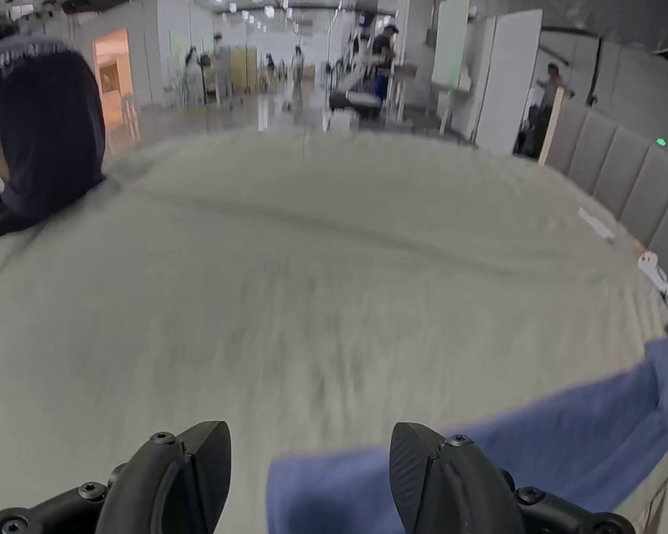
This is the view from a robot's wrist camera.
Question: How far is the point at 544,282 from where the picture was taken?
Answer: Roughly 0.372 m from the viewpoint.

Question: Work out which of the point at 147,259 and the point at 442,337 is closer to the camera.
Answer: It looks like the point at 442,337 is nearer.

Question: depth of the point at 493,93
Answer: About 2.680 m.

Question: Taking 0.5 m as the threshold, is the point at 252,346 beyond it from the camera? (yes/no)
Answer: No.

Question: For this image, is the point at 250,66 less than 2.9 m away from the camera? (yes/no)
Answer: No.

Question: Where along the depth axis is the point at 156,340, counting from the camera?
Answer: I'd estimate 0.232 m.

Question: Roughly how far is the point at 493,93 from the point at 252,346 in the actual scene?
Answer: It's about 3.810 m.

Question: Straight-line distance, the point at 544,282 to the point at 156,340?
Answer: They're about 0.523 m apart.

